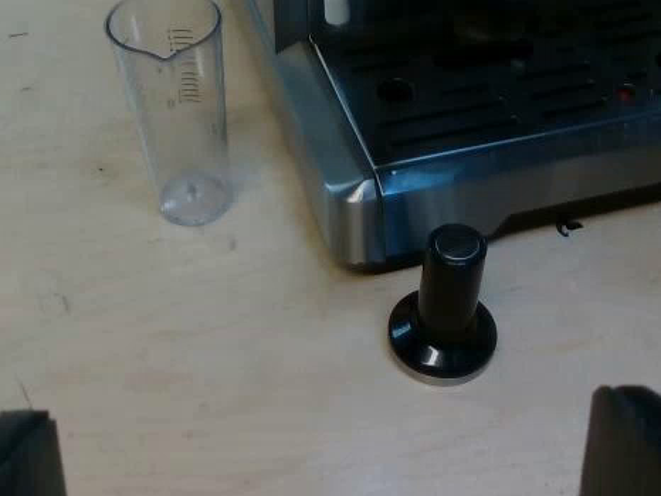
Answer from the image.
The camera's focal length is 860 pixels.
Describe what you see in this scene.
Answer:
A silver and black espresso machine sits on a pale wooden surface, with only its lower part in view. A clear measuring cup stands to its left and a black tamper stands in front of it. Dark gripper fingers show at the lower left and lower right edges.
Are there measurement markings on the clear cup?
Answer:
Yes, the clear cup has measurement markings on its side.
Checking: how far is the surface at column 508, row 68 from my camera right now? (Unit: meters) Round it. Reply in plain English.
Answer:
I'd estimate 0.45 meters.
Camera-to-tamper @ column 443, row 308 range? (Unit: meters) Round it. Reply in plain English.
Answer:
It's roughly 0.37 meters from the lens.
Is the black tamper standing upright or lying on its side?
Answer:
The tamper is standing upright on its base.
